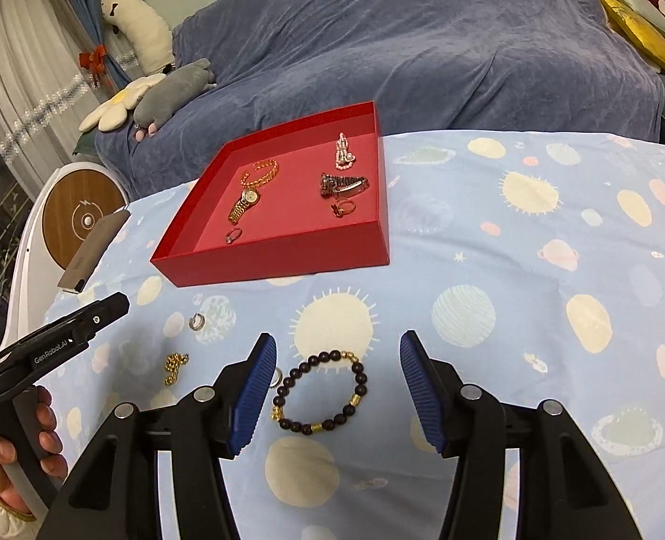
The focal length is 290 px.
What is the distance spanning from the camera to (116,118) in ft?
2.93

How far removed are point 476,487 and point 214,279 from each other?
0.28 metres

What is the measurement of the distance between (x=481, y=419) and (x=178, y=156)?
3.746 feet

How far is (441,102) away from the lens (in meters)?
0.62

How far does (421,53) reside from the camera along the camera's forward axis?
59.7 cm

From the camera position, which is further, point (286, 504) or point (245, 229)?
point (245, 229)

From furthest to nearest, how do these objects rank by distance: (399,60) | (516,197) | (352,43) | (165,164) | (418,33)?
(165,164), (352,43), (418,33), (399,60), (516,197)

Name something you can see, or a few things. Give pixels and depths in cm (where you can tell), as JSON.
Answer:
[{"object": "red tray", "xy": [285, 257], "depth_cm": 23.5}, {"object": "dark bead bracelet", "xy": [322, 391]}]

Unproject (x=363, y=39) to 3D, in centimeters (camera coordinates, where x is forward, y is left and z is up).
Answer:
(79.3, -10.7, 82.3)

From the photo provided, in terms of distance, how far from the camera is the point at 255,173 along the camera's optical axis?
402 millimetres

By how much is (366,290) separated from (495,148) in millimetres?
241

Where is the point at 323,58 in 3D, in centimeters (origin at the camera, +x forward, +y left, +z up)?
(78.0, 3.4, 70.3)

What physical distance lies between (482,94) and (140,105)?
4.210ft

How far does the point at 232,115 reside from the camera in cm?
79.2

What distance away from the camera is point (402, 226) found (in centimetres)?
25.0

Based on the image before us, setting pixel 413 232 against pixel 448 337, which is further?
pixel 413 232

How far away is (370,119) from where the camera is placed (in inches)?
13.94

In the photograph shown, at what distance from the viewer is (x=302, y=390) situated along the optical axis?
19.0 centimetres
